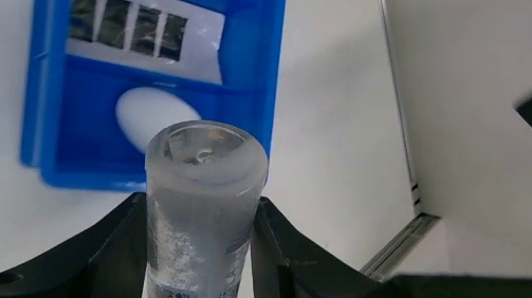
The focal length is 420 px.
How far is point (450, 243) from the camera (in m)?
0.77
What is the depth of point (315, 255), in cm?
8.9
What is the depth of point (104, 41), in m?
0.36
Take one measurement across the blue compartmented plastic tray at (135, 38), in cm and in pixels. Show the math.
True size ≈ 20.5 cm
Opposite edges: (31, 29), (278, 52)
Apparent size = sqrt((278 - 31)^2 + (52 - 29)^2) = 248 px
